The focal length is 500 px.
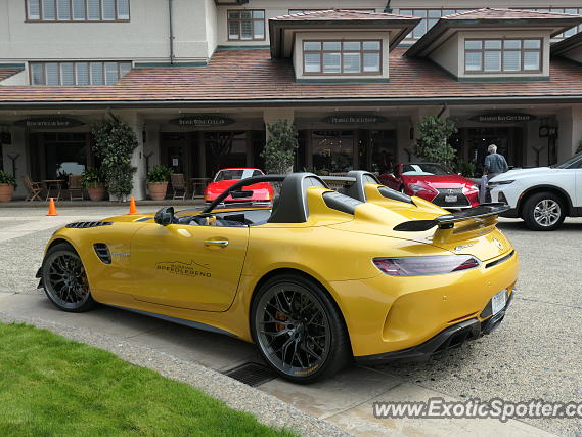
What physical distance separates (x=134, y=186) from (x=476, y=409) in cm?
1771

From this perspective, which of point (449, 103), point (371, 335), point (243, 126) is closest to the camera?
point (371, 335)

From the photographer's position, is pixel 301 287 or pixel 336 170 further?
pixel 336 170

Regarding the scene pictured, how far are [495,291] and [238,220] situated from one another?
242 centimetres

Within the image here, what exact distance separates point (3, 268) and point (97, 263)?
355cm

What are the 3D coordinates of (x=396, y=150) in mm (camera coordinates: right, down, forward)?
(4978, -3189, 23490)

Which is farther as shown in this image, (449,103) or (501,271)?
(449,103)

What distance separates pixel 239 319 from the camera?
11.7ft

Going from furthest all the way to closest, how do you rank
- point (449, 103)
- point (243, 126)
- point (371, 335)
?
point (243, 126), point (449, 103), point (371, 335)

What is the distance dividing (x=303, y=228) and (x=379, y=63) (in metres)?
18.0

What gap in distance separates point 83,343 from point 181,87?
1672cm

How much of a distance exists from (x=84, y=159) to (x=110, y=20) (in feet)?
21.0

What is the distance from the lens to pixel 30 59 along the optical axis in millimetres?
21590

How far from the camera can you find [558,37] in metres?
24.4

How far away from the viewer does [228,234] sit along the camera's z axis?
3.66m

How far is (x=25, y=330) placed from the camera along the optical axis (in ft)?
13.5

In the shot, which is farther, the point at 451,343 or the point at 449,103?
the point at 449,103

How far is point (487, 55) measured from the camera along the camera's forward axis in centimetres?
2013

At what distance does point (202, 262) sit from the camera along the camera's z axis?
12.3 feet

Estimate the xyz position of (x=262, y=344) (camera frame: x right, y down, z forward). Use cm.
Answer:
(-20, 86, 342)

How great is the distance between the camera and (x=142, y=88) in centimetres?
1903

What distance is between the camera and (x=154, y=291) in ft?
13.4

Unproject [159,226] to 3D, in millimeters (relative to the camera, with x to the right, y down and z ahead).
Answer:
(-1106, 69, 4178)
